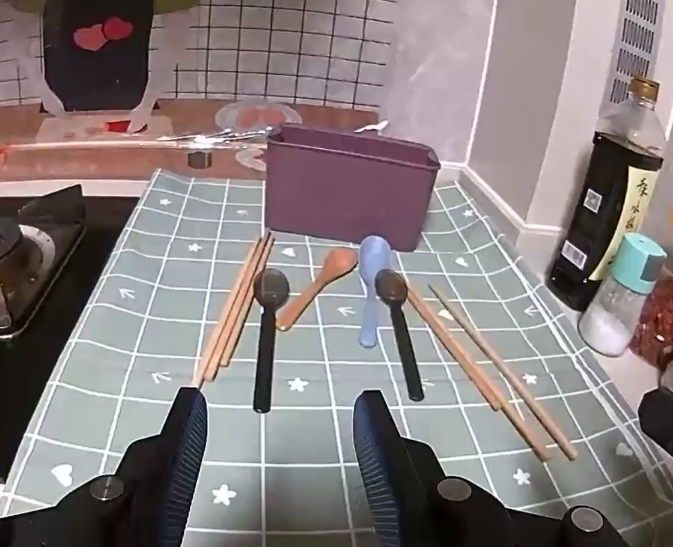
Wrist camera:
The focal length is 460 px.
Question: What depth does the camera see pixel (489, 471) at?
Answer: 28.3 cm.

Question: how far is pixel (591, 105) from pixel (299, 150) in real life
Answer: 34.1 cm.

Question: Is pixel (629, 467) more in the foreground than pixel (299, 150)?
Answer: Yep.

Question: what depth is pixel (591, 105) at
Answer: 44.4 cm.

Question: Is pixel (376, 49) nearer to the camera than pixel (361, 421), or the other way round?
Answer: Pixel (361, 421).

